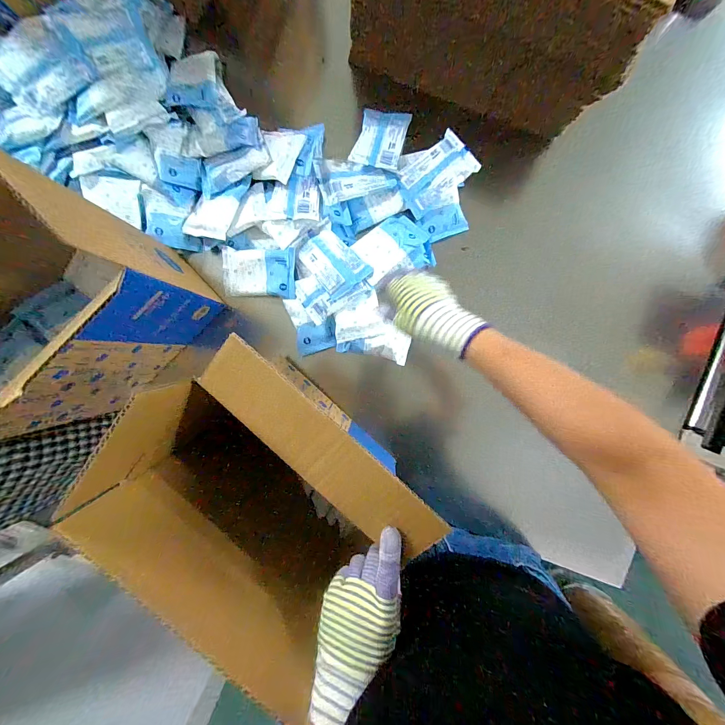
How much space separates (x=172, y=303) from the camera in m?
0.438

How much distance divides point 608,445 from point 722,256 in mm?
726

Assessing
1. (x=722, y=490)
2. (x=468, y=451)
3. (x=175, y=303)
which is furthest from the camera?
(x=468, y=451)

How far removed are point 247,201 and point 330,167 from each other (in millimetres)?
159

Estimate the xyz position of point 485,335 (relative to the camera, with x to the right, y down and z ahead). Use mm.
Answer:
(136, -30, 342)

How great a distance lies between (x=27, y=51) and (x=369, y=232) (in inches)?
23.21

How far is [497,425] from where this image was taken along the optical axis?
0.776 metres

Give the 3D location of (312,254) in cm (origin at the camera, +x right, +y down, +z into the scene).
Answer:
(-8.5, -18.4, 52.9)

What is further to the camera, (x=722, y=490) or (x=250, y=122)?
(x=250, y=122)

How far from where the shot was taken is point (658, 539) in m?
0.237

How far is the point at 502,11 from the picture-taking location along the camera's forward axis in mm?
502

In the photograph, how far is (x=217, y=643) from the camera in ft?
2.853

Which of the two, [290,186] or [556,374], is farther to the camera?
[290,186]

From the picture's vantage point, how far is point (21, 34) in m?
0.486

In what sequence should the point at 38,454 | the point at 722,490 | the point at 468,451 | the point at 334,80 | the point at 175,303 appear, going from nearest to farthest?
the point at 722,490 → the point at 175,303 → the point at 38,454 → the point at 468,451 → the point at 334,80

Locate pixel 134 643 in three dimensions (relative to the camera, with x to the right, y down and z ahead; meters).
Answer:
(-0.678, 0.836, 0.921)

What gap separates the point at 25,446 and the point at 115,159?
47.4cm

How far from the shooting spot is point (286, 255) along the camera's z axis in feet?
1.772

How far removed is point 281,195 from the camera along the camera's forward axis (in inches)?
21.07

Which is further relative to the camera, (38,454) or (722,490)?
(38,454)

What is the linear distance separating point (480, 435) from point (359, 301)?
1.662 ft

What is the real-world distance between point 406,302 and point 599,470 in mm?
255

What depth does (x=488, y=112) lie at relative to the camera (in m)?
0.608
